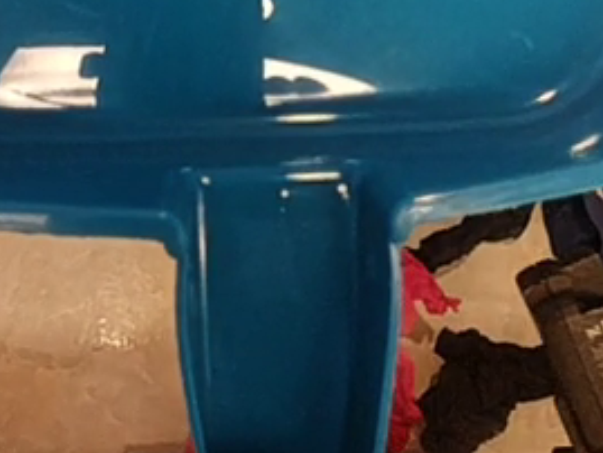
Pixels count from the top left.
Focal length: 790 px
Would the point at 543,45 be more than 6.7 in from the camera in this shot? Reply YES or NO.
NO

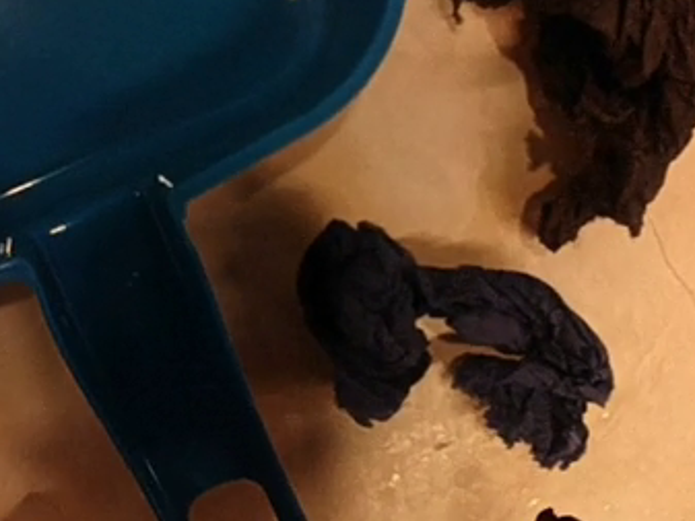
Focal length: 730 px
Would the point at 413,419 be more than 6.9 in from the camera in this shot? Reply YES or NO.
NO

